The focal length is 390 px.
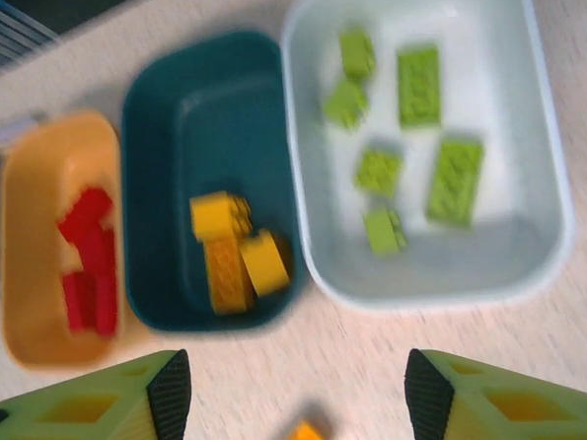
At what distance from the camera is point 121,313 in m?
0.325

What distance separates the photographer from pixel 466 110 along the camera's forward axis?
0.301m

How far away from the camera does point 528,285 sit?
8.62 inches

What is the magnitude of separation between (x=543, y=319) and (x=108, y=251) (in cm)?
38.4

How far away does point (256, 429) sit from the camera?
0.340m

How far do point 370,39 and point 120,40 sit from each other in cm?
30.1

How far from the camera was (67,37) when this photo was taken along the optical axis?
49.0 centimetres

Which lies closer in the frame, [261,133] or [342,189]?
[342,189]

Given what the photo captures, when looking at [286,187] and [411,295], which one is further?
[286,187]

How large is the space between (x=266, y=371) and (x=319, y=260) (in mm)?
133

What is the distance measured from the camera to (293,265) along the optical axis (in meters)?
0.328

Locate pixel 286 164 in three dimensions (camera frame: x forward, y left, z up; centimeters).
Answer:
(35.3, 0.6, 5.1)

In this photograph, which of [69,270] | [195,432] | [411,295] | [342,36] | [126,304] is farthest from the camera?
[69,270]

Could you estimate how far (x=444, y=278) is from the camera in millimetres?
285

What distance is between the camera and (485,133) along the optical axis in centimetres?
29.4

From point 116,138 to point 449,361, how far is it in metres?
0.347

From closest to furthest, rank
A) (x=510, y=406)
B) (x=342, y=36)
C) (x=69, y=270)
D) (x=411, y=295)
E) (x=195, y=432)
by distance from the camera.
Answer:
(x=510, y=406) → (x=411, y=295) → (x=342, y=36) → (x=195, y=432) → (x=69, y=270)

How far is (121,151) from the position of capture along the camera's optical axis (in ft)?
1.129

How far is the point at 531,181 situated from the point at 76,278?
417mm

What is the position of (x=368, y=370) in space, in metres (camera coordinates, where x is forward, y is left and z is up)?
(0.311, -0.061, -0.122)

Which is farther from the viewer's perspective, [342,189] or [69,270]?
[69,270]

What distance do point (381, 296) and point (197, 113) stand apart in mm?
262

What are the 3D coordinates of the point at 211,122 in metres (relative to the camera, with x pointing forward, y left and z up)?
(0.389, 0.082, 0.098)
